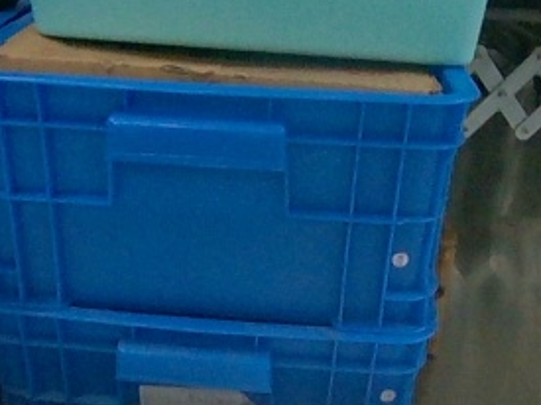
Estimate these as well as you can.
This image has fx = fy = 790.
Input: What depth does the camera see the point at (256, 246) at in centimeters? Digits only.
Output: 50.1
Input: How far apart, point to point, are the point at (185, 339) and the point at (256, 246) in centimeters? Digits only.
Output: 8.2
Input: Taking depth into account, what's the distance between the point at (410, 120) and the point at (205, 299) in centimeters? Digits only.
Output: 17.4
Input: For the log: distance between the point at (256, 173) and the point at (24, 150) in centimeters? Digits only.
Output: 14.0
